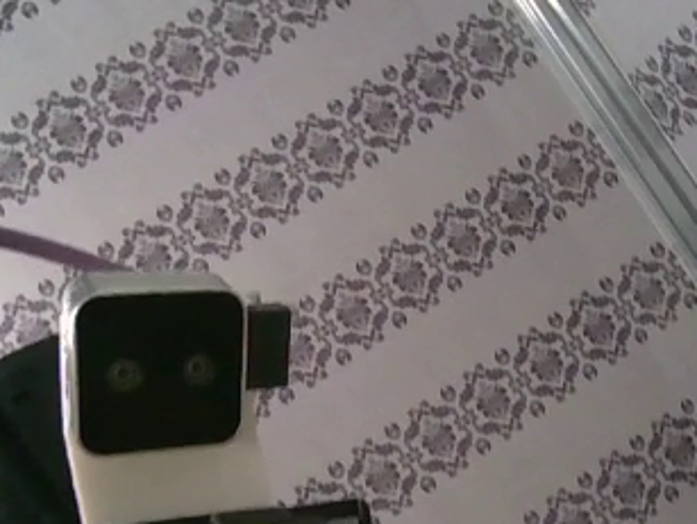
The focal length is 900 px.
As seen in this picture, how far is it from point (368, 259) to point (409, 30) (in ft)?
0.71

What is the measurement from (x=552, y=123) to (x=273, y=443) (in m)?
0.39

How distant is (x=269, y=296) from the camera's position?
2.586 feet

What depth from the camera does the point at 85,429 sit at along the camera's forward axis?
21.7 centimetres

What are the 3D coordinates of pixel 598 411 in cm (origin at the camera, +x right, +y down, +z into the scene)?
(22.7, 13.6, 79.9)

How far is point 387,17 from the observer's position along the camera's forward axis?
0.84m

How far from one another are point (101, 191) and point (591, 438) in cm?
48.7

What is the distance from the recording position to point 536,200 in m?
0.83

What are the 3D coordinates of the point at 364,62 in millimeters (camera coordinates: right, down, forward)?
(15, -179, 831)

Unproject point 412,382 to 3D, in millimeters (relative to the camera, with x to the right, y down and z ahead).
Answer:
(57, 107, 788)

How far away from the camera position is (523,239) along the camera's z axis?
819mm

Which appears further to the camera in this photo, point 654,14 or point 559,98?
point 559,98

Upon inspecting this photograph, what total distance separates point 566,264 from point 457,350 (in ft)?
0.42

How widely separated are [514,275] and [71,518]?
1.941 feet

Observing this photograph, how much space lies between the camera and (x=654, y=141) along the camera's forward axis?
81.5 cm

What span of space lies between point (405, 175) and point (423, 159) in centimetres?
2.3

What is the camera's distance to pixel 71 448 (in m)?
0.22

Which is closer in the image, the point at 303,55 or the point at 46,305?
the point at 46,305

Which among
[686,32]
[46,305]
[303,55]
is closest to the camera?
[686,32]

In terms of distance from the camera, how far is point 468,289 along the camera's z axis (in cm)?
80.7

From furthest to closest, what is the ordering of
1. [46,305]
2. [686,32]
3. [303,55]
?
1. [303,55]
2. [46,305]
3. [686,32]

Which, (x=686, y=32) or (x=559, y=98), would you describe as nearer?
(x=686, y=32)

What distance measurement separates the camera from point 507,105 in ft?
2.75
